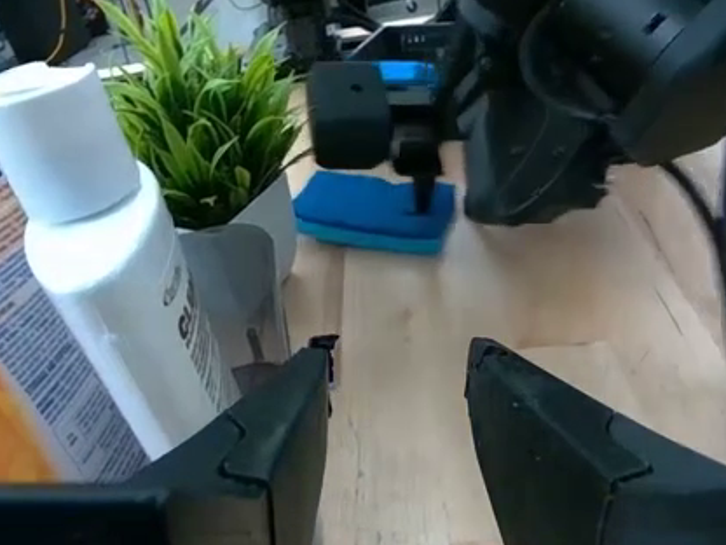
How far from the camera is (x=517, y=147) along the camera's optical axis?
24.6cm

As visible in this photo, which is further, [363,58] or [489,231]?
[363,58]

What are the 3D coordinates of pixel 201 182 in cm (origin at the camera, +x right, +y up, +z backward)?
(-7.5, 4.2, -26.0)

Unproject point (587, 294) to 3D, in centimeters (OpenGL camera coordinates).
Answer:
(11.8, -1.1, -30.1)

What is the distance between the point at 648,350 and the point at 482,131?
128mm

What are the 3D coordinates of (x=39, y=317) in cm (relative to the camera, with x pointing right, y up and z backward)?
(-9.9, -1.4, -17.1)

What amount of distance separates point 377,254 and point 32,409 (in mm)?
226

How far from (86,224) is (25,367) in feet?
0.23

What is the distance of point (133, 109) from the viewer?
24.8 centimetres

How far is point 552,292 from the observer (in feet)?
1.00

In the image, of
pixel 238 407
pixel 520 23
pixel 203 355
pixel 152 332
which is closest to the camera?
pixel 238 407

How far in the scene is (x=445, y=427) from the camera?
250mm

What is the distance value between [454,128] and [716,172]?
0.650 ft

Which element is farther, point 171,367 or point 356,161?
point 356,161

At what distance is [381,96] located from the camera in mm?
281

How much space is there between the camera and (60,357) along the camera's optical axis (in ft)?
0.57

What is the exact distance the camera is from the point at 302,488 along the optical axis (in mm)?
77

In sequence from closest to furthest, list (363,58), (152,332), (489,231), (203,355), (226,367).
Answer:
1. (152,332)
2. (203,355)
3. (226,367)
4. (489,231)
5. (363,58)

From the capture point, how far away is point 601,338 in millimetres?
276

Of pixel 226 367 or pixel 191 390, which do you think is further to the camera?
pixel 226 367

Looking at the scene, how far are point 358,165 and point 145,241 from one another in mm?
176

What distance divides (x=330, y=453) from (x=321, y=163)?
13.8cm

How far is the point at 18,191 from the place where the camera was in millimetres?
119
